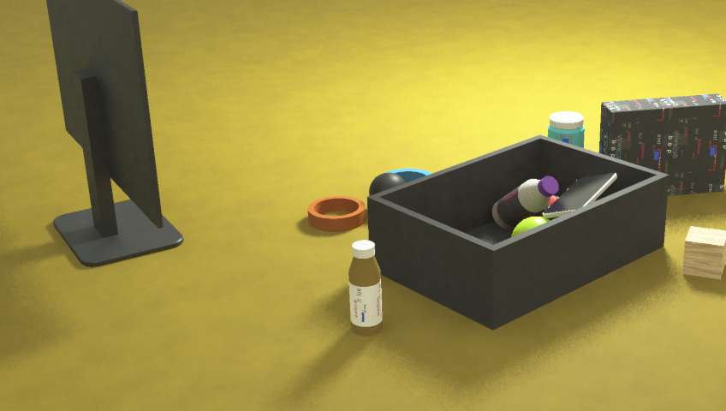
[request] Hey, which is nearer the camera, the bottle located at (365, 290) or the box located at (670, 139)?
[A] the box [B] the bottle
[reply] B
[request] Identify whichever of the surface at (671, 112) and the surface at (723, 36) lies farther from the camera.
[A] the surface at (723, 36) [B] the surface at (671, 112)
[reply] A
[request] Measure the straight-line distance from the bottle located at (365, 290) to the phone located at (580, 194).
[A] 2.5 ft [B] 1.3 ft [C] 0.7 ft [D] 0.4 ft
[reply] B
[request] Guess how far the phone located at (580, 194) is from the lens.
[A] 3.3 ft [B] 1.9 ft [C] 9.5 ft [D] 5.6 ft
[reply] D
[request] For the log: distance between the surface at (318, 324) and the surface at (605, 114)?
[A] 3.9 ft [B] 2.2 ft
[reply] B
